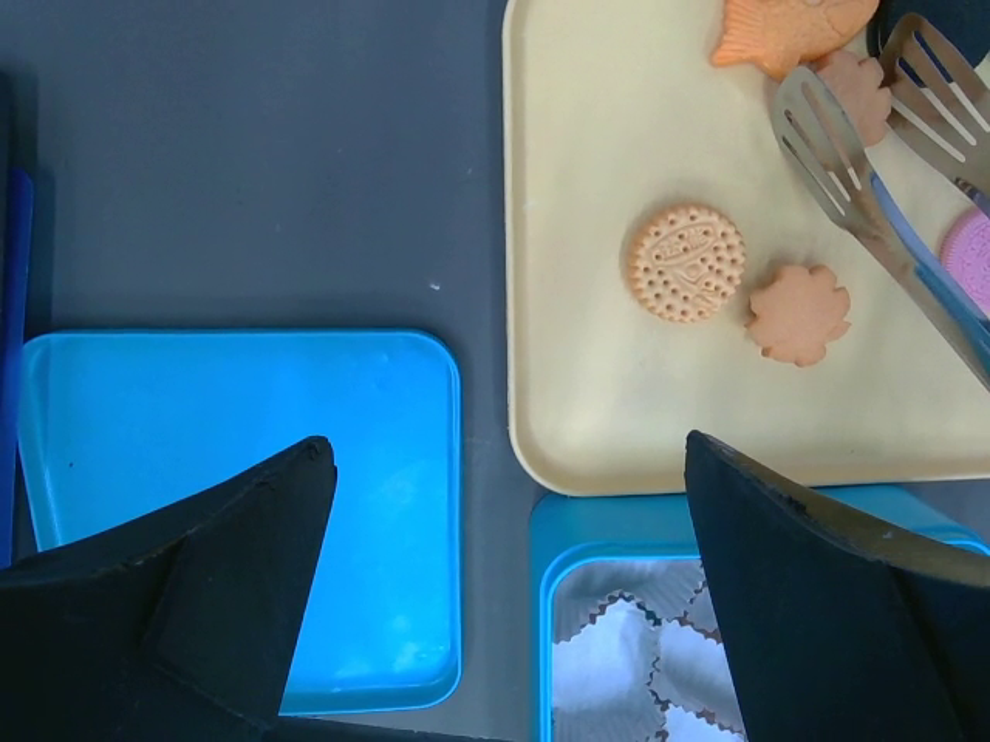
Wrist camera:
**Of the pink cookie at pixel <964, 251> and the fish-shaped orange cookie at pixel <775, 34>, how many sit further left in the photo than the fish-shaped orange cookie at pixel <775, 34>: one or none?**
None.

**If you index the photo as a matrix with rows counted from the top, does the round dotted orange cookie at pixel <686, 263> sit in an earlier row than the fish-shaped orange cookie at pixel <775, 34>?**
No.

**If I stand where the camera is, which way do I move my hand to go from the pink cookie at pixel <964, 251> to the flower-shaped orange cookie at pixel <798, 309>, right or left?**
Left.

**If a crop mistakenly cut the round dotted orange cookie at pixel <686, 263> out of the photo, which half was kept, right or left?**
Left.

